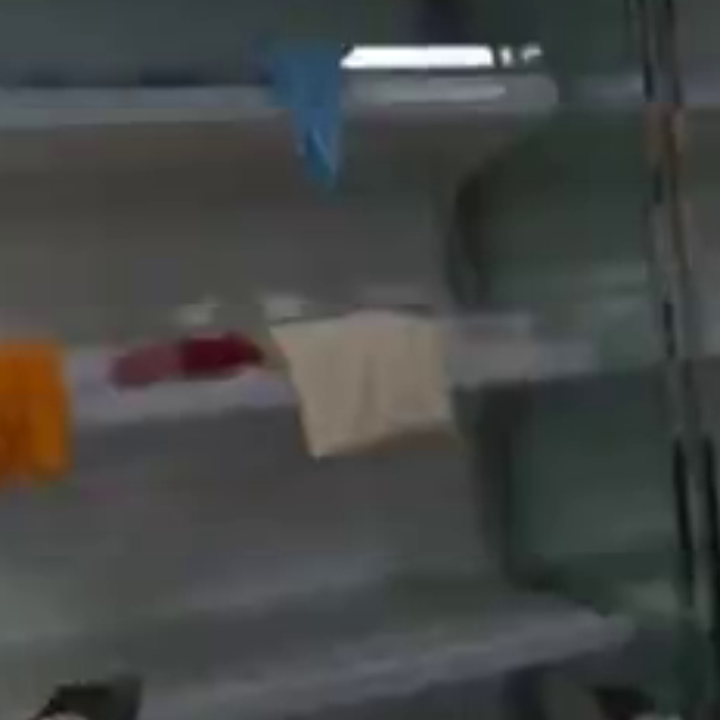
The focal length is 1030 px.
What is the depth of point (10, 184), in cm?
142.2
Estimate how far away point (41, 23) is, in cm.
152.5
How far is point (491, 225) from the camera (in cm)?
155.3
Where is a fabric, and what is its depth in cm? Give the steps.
Position in the image: (364, 358)
Opposite edges: (354, 314), (379, 442)
Span in the image = √((379 - 354)² + (442 - 314)²) = 130 px
Real span ≈ 15.5 cm
Distance = focal length × real span / span in the image = 1030 × 15.5 / 130 = 122.8 cm
